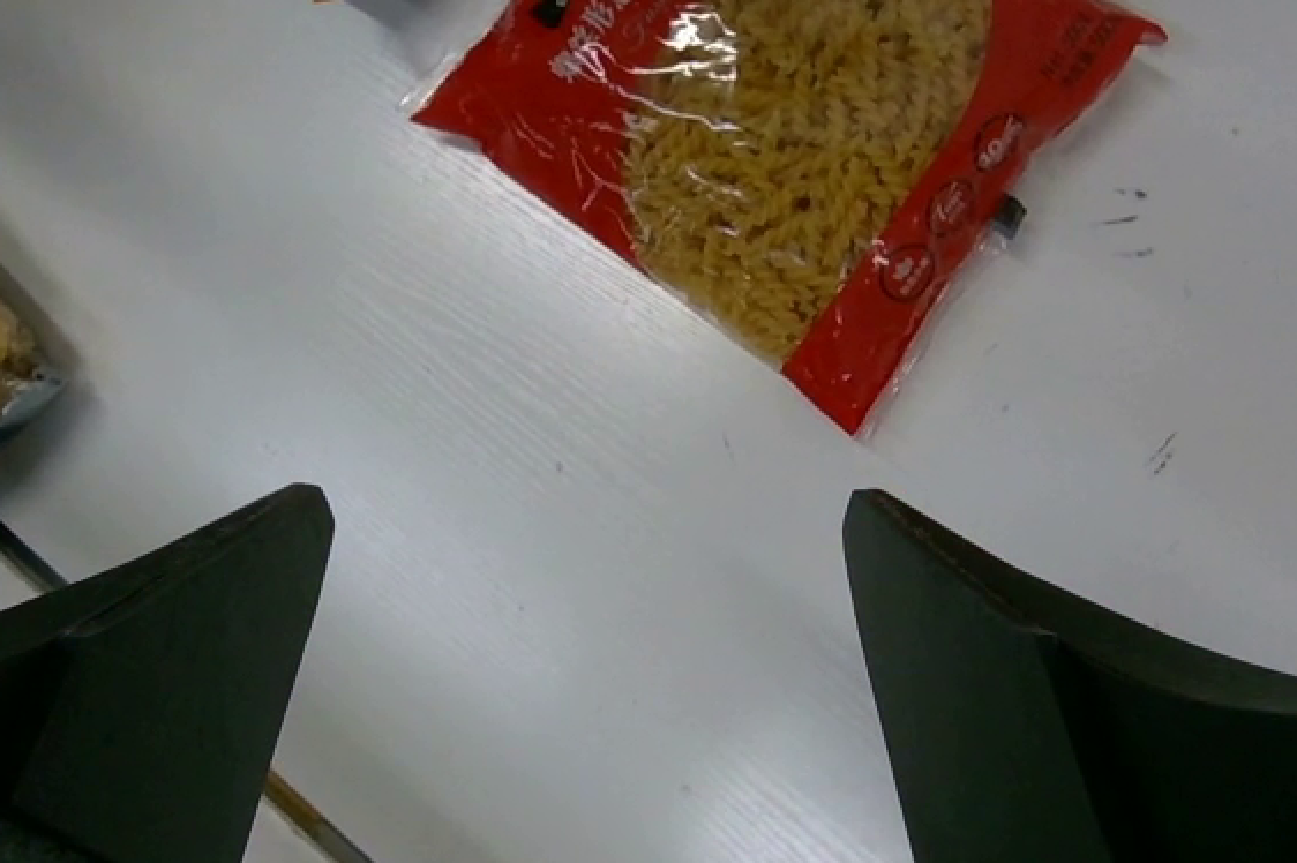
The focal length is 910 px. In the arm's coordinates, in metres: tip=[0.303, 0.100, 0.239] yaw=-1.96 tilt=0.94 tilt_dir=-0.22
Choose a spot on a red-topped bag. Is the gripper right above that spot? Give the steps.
Red-topped bag: pixel (774, 84)
Where the gripper would land: (735, 465)
Offset right in the image: about 0.021 m
Offset up in the image: about 0.138 m
Image right, in the arm's axes = (cos(yaw), sin(yaw)) = (cos(-1.96), sin(-1.96)) = (-0.379, -0.925)
Image up, in the arm's axes = (-sin(yaw), cos(yaw)) = (0.925, -0.379)
Move = offset right * image right + offset up * image up = 0.021 * (-0.379, -0.925) + 0.138 * (0.925, -0.379) = (0.120, -0.072) m
New position = tip + move = (0.303, 0.100) + (0.120, -0.072) = (0.423, 0.028) m
Length of the move = sqrt(0.120^2 + (-0.072)^2) = 0.140 m
Lined up (within 0.02 m)? 0.140 >= 0.02, so no
